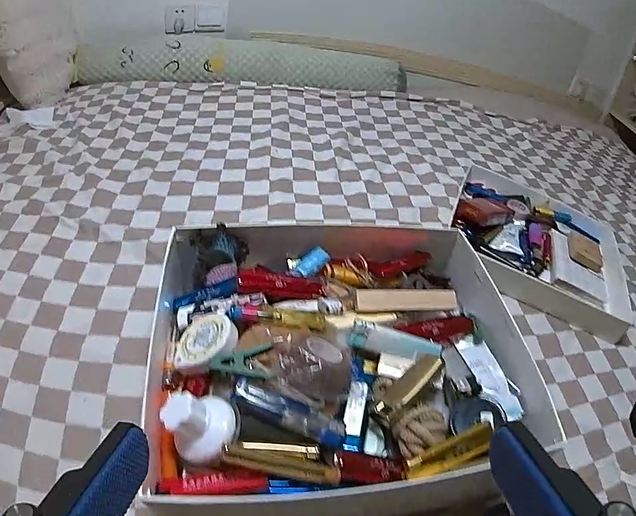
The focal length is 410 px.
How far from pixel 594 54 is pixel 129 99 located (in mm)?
1416

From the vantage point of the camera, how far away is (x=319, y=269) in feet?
1.298

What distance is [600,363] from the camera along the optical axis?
43.3 centimetres

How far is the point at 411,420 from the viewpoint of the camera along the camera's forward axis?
0.893ft

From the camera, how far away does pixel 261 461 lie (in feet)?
0.770

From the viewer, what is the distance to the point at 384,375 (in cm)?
30.9

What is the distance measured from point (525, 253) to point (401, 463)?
42.5cm

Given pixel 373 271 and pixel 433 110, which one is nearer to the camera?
pixel 373 271

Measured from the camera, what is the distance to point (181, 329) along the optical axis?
330 millimetres

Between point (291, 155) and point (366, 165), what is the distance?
0.128m

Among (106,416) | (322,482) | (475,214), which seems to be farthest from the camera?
(475,214)

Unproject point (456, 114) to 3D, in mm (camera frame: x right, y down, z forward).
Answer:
(347, -373, 969)

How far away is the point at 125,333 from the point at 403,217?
16.13 inches

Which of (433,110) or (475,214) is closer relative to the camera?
(475,214)

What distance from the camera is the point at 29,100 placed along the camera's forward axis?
697 millimetres

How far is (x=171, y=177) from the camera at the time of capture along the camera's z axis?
0.596 metres

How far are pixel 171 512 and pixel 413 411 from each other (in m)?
0.181

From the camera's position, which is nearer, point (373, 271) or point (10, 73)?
point (373, 271)

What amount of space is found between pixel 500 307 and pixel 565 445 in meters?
0.175

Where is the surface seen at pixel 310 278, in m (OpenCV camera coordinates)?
(-0.007, 0.018, 0.380)

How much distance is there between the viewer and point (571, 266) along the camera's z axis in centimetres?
54.7

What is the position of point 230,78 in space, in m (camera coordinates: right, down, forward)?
(-0.208, -0.435, 0.913)

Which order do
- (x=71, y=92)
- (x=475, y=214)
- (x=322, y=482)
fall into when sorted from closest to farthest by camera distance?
(x=322, y=482) → (x=475, y=214) → (x=71, y=92)
